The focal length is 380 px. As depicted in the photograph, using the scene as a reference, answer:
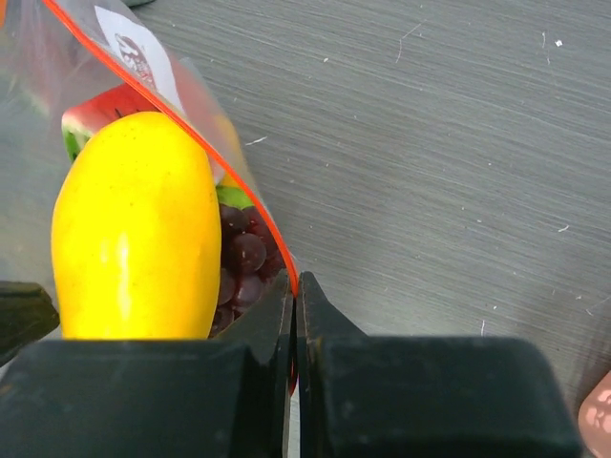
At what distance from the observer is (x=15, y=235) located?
1.355 ft

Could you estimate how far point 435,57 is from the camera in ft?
1.382

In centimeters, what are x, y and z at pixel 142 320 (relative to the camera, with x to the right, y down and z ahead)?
(-5.4, 3.0, 12.8)

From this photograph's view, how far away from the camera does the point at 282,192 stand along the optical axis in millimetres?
409

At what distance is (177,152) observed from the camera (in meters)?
0.143

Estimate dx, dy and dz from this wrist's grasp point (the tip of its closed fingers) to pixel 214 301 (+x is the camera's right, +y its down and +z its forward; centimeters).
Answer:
(-3.3, 1.0, 0.4)

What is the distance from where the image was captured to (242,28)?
17.09 inches

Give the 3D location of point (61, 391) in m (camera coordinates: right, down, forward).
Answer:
(-0.020, 0.014, 0.032)

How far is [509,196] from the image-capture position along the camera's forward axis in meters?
0.400

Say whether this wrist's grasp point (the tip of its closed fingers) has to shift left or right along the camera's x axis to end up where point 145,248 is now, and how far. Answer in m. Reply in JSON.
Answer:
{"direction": "left", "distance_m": 0.052}

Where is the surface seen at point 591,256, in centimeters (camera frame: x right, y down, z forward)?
(30.5, 2.4, 38.9)

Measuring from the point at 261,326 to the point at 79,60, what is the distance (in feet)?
1.493

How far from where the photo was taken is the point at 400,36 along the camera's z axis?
1.396ft

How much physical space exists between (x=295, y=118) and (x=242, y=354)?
404 mm

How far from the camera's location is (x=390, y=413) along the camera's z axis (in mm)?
30

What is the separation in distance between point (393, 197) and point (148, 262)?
1.043ft

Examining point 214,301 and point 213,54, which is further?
point 213,54

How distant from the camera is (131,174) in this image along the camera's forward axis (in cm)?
13.5

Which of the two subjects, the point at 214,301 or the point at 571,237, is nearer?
the point at 214,301

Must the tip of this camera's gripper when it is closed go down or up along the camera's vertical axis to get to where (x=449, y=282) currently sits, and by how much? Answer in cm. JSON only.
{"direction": "down", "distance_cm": 3.4}

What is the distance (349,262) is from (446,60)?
0.254 meters

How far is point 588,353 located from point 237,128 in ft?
1.437

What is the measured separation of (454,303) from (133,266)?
1.132 ft

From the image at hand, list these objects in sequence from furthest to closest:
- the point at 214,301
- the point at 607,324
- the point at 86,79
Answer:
the point at 86,79 > the point at 607,324 > the point at 214,301

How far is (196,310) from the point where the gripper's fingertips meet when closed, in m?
0.040

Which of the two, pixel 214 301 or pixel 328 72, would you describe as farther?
pixel 328 72

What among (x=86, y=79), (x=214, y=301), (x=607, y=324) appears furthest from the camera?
(x=86, y=79)
